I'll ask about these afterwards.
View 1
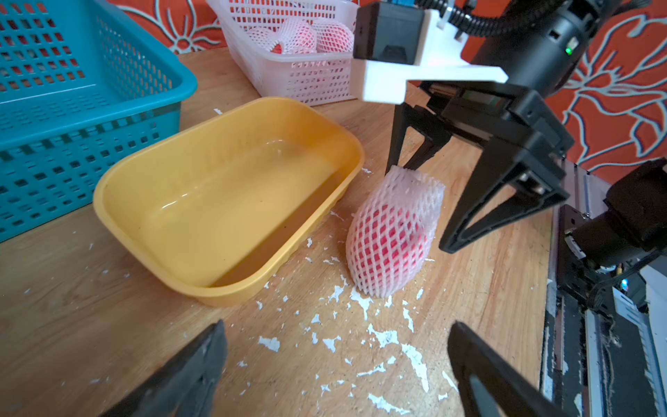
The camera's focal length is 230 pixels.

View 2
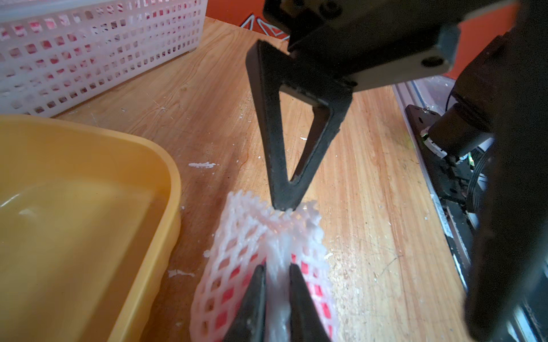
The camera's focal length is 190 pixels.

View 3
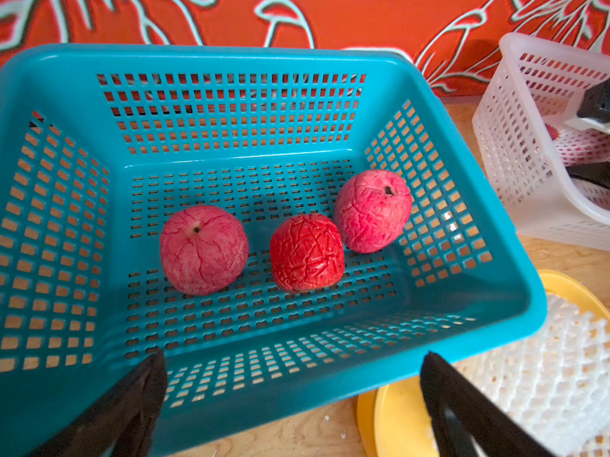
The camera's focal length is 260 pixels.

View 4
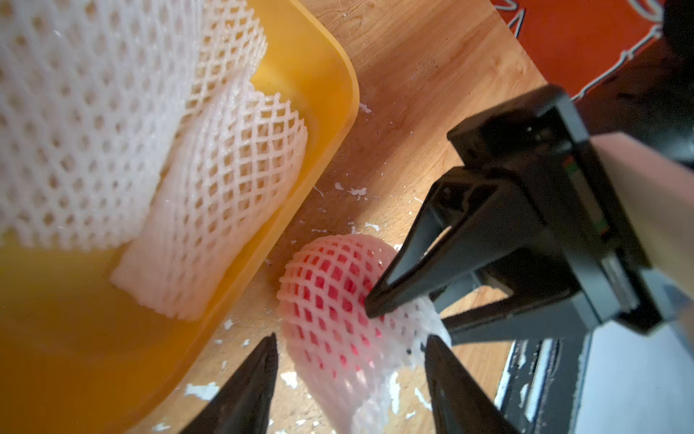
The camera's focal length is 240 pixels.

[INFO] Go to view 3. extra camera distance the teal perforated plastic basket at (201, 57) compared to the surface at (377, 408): 4.2 cm
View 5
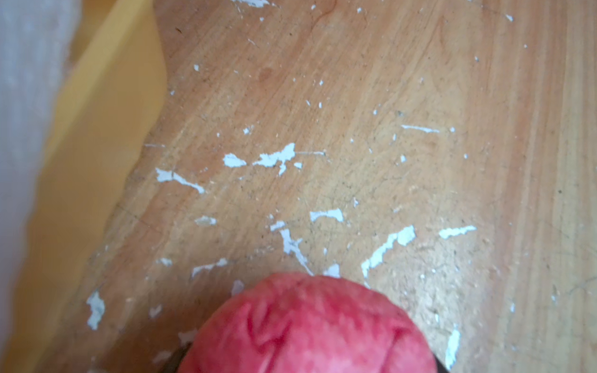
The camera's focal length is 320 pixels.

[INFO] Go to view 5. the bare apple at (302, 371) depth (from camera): 6.0 cm
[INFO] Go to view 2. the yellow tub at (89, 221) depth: 15.8 cm
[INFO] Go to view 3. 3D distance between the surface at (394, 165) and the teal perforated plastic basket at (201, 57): 21.5 cm
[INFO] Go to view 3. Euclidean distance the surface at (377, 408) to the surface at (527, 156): 29.6 cm
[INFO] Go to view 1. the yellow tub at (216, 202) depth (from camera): 26.9 cm
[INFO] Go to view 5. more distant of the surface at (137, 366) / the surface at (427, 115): the surface at (427, 115)
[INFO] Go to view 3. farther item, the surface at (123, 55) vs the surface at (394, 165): the surface at (394, 165)
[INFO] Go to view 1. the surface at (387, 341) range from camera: 22.7 cm
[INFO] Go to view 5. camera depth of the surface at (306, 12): 17.7 cm
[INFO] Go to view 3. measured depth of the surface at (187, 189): 27.4 cm
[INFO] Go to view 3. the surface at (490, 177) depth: 36.2 cm
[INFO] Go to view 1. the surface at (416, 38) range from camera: 13.3 cm
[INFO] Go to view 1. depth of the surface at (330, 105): 46.7 cm
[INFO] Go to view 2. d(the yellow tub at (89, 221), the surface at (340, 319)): 22.1 cm
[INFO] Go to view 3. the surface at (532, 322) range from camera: 17.3 cm
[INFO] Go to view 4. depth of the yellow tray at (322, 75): 19.1 cm
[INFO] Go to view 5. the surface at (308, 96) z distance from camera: 15.9 cm
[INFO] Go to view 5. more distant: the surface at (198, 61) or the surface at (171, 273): the surface at (198, 61)
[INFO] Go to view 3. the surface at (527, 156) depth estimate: 29.2 cm
